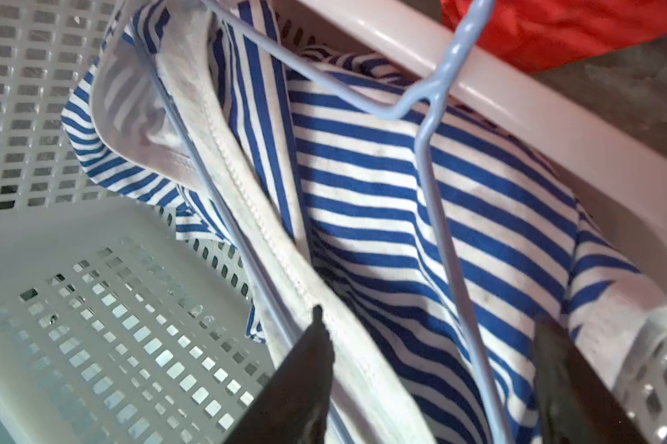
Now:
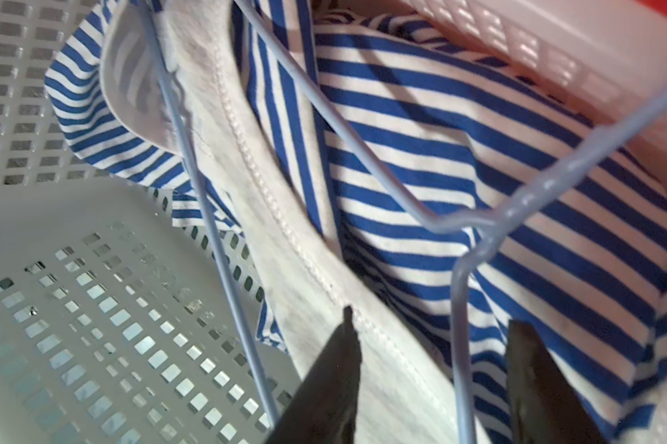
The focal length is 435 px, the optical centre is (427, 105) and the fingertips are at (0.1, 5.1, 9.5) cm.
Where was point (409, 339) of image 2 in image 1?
[362, 334]
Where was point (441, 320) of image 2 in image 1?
[402, 310]
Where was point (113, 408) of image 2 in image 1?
[125, 402]
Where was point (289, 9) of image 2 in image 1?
[262, 50]
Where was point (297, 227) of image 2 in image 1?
[274, 232]
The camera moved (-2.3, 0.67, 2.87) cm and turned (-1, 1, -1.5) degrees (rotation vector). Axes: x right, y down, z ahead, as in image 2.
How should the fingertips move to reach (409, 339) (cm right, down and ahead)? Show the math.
Same point in image 1: (362, 334)
Lens distortion: small
Corrected for the turn = (362, 334) rotated by (1, -1, 1.5) degrees = (349, 323)
Shift in x = 349 - 409 = -60 px
Pixels from centre = 349 - 427 = -78 px
Depth = (focal length * move right - pixels from centre * move ahead) / shift = (435 * (-2.3) - (-78) * 2.87) / (-60) = (-1000.5 - (-223.86)) / (-60) = -776.64 / (-60) = 12.9 cm
Right of the camera ≈ -0.5 cm
Down from the camera ≈ 6.5 cm
Offset = (right, down, depth) - fingertips = (-0.5, 6.5, 12.9) - (0.1, 5.1, 9.5) = (-0.6, 1.4, 3.4) cm
Would the fingertips close on that exact spot? no
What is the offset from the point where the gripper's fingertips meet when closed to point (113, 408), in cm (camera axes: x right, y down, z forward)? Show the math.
Same point in image 1: (125, 402)
Lens distortion: small, but non-square pixels can throw off triangulation
Depth ≈ 20.6 cm
Right of the camera ≈ -14.9 cm
Down from the camera ≈ 13.5 cm
Offset = (right, down, depth) - fingertips = (-14.9, 13.5, 20.6) - (0.1, 5.1, 9.5) = (-15.0, 8.4, 11.1) cm
Would the fingertips close on that exact spot? no
